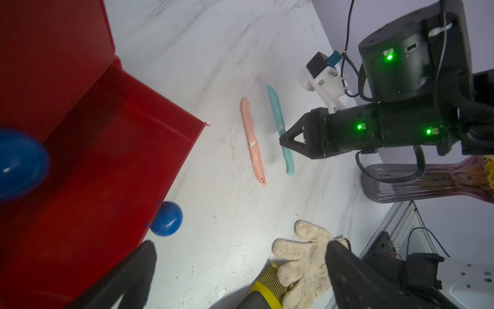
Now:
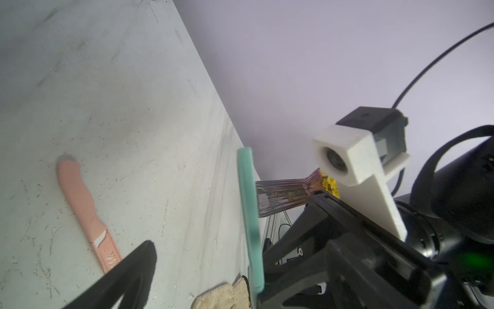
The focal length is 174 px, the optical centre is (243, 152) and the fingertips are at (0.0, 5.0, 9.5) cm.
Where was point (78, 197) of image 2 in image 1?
[247, 118]
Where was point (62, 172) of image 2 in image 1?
[242, 105]
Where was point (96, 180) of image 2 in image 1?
[255, 114]
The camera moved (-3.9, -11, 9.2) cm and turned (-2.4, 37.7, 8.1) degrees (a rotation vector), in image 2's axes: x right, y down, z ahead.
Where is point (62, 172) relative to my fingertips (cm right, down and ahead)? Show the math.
Same point in image 1: (242, 105)
Lens distortion: small, but non-square pixels can throw off triangulation
Estimated depth: about 18.3 cm
Right of the camera = (x - centre x) * depth / focal length = (62 - 243) * 18.3 / 174 = -19.0 cm
Down from the camera = (y - centre y) * depth / focal length = (172 - 152) * 18.3 / 174 = 2.1 cm
From the fingertips = (right, down, depth) - fingertips = (-19.0, 2.1, 18.3) - (0.0, 5.0, 9.5) = (-19.0, -2.9, 8.8) cm
Would closing now pinch that exact spot? no
